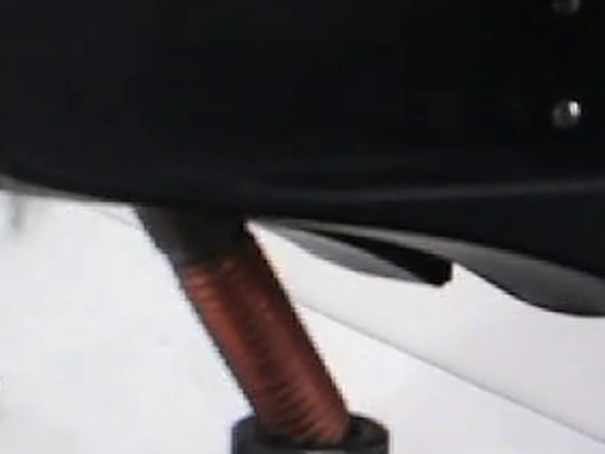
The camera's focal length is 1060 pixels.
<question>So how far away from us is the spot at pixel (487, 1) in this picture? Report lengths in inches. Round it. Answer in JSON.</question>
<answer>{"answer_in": 4}</answer>
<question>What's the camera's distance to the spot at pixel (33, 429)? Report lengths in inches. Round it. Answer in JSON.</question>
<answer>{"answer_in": 20}</answer>
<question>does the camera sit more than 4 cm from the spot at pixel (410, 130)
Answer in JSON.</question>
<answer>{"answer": true}</answer>
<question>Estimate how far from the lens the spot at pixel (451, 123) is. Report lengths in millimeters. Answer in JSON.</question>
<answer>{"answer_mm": 92}</answer>
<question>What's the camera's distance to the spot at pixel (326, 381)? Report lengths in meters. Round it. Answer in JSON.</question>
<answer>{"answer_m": 0.11}</answer>
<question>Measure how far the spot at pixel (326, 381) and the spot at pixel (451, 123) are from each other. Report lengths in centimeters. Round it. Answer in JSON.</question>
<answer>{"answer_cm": 3}</answer>
